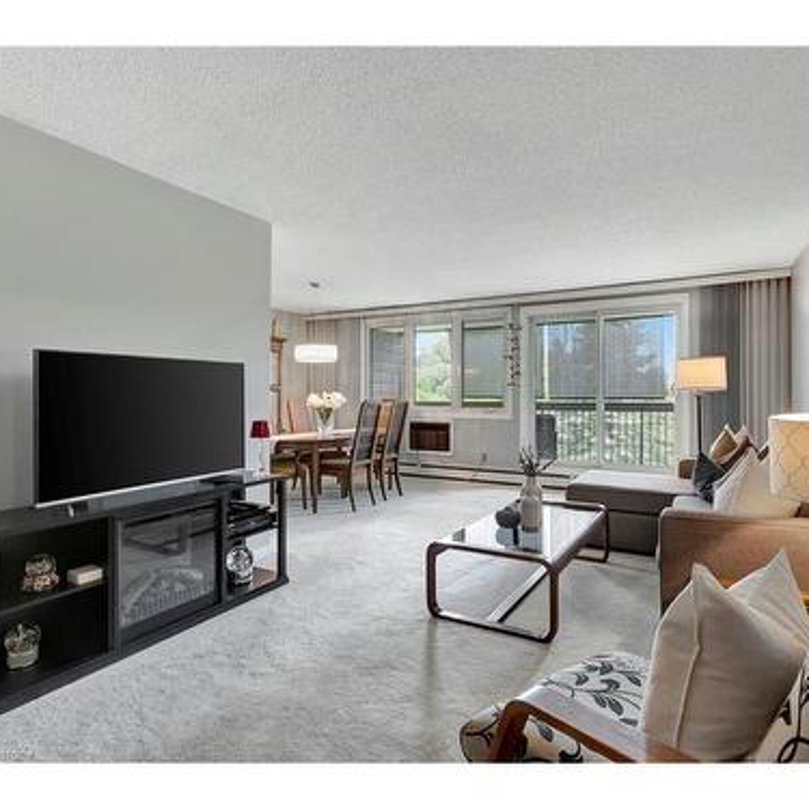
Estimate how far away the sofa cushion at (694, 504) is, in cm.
328.9
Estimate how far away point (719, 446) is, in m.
3.72
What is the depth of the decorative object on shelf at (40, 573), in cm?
211.7
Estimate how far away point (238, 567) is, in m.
2.94
